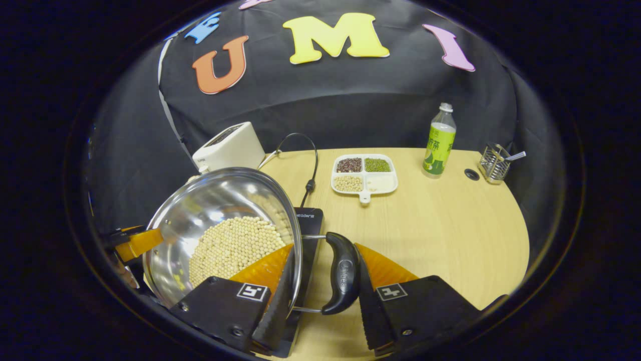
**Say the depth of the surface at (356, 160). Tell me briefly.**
I'd say 450 mm.

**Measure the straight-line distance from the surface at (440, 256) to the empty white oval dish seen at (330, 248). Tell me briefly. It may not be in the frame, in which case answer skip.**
skip

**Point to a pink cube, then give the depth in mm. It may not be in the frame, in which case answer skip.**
skip

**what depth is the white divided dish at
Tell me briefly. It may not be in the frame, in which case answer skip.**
Somewhere near 390 mm.

